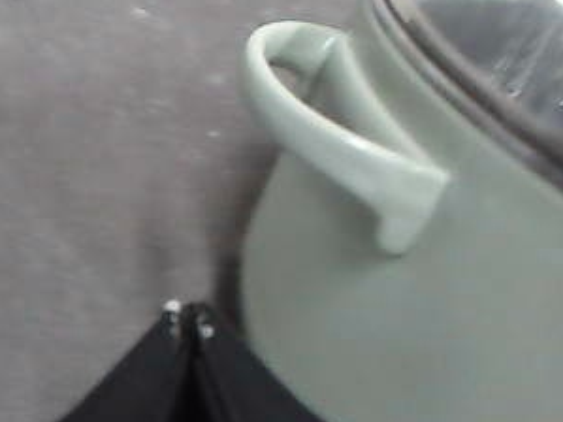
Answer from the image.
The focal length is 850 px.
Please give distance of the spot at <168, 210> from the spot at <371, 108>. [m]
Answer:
approximately 0.156 m
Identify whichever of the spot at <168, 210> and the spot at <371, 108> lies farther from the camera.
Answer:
the spot at <168, 210>
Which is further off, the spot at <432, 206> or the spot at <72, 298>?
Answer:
the spot at <72, 298>
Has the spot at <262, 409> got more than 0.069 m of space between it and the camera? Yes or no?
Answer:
yes
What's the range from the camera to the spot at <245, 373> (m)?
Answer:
approximately 0.106 m
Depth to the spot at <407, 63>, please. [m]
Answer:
approximately 0.214 m
